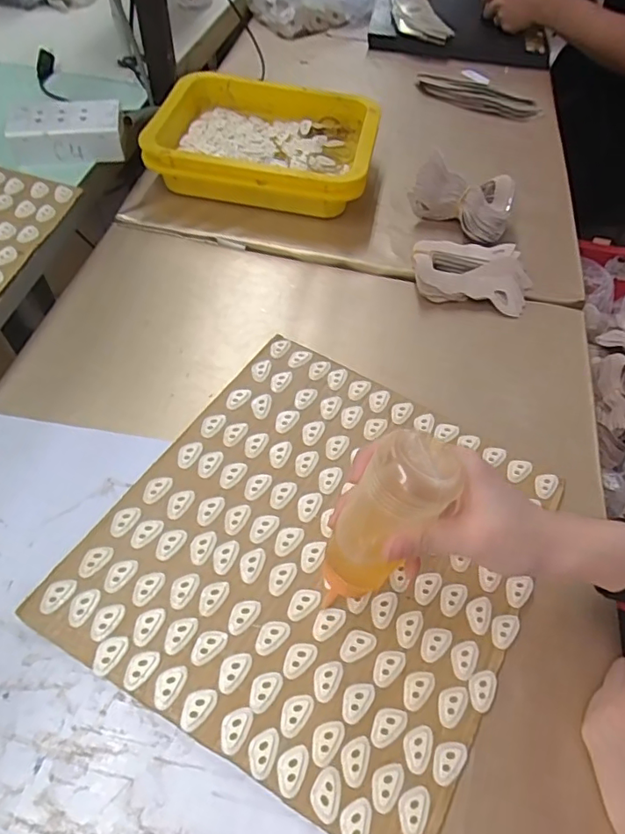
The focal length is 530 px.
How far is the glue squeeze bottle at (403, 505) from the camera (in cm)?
30.7
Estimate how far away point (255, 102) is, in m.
0.62
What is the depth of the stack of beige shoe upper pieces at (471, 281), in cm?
57.4
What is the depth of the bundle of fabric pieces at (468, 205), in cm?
62.1
